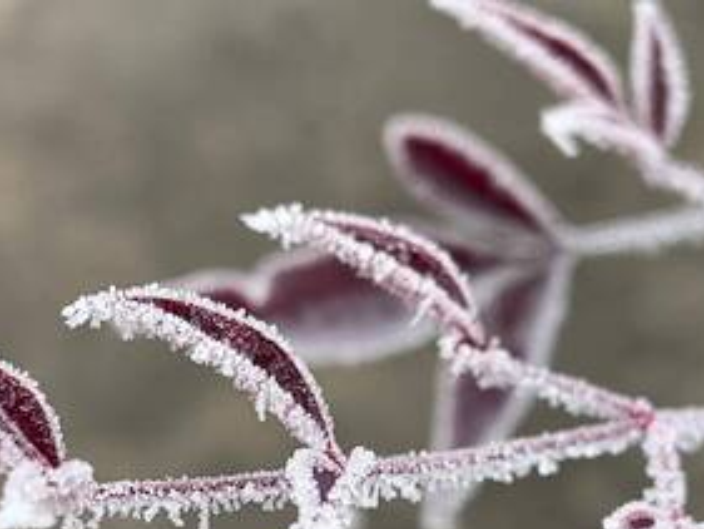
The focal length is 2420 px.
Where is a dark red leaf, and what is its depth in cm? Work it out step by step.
Position in the image: (462, 174)
Edge pixels: (384, 131), (554, 226)
Size in pixels = √((554 - 384)² + (226 - 131)²) = 195 px
Real size ≈ 1.7 cm
Depth = focal length × real size / size in pixels = 2420 × 1.7 / 195 = 21.1 cm
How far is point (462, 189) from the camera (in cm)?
21.5
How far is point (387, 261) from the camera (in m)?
0.164
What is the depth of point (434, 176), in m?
0.217
